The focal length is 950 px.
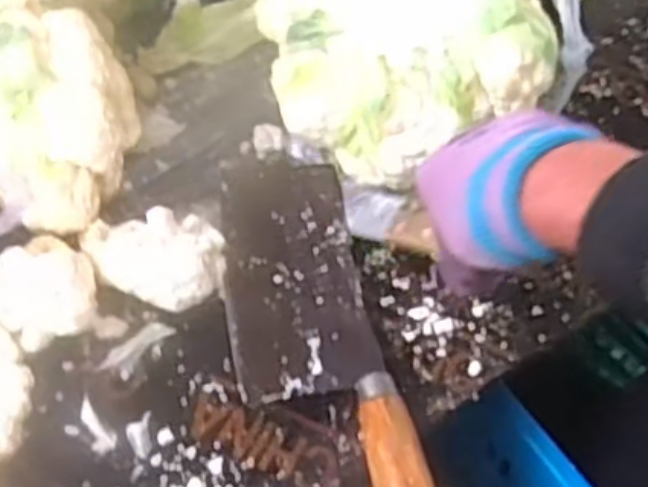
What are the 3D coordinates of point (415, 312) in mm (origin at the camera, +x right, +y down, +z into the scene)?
(59, 44, 606)

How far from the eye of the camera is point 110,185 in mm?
624

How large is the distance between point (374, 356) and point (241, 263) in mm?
104

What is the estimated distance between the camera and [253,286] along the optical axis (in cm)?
58.8

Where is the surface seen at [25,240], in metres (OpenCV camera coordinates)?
(-0.178, -0.002, 0.577)

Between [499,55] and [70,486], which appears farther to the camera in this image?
[499,55]

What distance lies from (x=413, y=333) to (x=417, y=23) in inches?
7.55

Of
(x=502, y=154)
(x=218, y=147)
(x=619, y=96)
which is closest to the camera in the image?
(x=502, y=154)

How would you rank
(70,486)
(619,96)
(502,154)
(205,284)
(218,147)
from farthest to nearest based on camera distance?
(619,96) > (218,147) > (205,284) > (70,486) > (502,154)

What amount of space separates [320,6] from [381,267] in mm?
170

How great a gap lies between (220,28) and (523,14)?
10.45 inches

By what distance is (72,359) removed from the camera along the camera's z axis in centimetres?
57.1

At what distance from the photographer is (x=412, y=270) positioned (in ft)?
2.042

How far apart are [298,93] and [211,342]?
168 millimetres

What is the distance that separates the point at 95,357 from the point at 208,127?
8.14 inches

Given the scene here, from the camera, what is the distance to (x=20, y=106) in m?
0.553

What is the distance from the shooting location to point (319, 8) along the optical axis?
598 mm

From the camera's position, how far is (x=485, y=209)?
451 millimetres

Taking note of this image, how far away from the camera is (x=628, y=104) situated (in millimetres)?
758

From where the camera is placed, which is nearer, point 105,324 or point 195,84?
point 105,324

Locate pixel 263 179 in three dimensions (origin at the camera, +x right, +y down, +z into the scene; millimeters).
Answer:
(-40, -43, 642)

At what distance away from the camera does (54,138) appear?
1.847ft
